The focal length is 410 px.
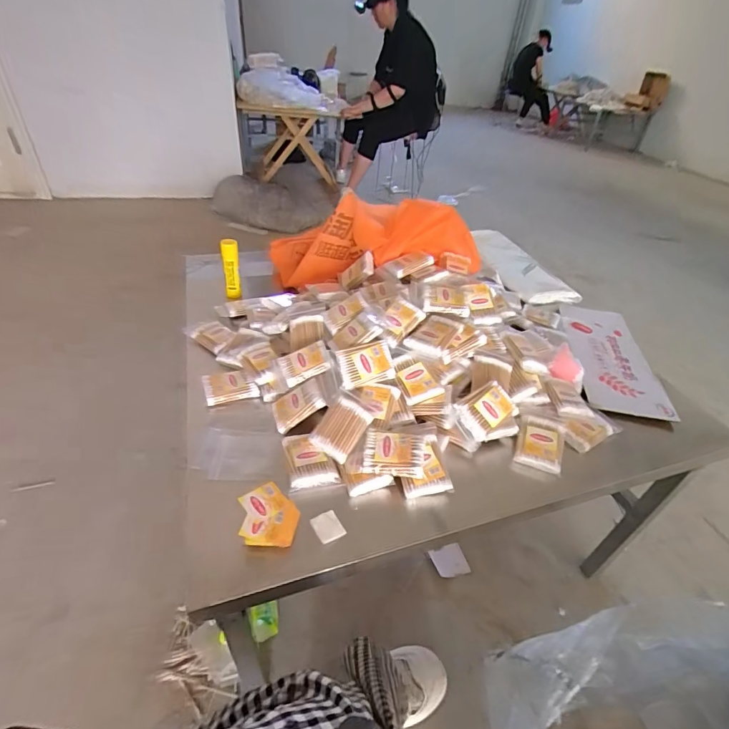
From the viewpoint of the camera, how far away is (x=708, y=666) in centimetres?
35.2

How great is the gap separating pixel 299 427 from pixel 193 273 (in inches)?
22.09

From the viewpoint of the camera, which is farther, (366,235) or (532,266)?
(532,266)

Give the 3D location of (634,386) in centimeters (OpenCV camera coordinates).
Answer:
(45.6, 3.6, 68.9)

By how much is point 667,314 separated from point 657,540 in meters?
1.375

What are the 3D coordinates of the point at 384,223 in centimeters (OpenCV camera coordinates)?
(4.0, -27.2, 78.6)

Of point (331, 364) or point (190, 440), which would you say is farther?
point (331, 364)

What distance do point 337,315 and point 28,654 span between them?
84.6cm

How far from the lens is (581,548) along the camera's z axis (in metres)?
0.941

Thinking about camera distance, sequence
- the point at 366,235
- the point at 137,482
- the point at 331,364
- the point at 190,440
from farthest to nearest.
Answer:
the point at 137,482, the point at 366,235, the point at 331,364, the point at 190,440

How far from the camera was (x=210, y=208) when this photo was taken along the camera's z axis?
240.9cm

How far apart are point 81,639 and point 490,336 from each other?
36.88 inches

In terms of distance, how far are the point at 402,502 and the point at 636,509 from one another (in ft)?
1.886

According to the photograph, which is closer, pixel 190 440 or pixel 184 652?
pixel 190 440

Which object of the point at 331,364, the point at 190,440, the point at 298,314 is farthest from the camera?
the point at 298,314

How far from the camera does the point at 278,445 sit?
1.751 feet

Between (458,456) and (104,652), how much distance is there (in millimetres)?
755

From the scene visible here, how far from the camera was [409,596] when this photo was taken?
0.868 meters

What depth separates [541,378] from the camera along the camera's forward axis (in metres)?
0.642

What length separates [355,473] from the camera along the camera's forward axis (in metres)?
0.491

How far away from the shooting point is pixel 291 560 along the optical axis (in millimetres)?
427

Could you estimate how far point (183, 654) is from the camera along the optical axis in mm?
747

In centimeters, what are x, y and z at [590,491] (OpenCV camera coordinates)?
(29.2, 16.4, 52.6)
